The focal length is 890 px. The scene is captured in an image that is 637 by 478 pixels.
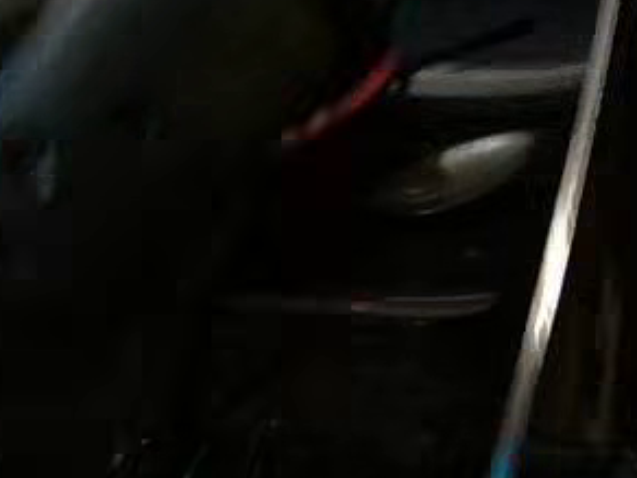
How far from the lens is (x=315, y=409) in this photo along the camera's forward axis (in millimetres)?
238

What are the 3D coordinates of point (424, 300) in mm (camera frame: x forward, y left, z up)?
(288, -35, -20)

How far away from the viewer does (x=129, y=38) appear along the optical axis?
10.9 centimetres

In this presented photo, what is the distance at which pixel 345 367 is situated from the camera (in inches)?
10.06

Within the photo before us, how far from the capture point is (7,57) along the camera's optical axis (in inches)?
4.11

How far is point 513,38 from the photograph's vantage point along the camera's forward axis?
1.531 feet

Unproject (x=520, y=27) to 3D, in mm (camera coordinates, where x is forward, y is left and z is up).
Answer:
(470, -108, 113)

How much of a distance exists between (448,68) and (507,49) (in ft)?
0.108

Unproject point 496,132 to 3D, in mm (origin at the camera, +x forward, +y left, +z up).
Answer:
(435, -89, 53)

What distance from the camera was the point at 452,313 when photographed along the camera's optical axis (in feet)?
0.918

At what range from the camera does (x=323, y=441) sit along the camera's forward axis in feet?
0.741

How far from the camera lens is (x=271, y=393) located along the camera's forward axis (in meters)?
0.244

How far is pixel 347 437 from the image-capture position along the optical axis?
8.93 inches
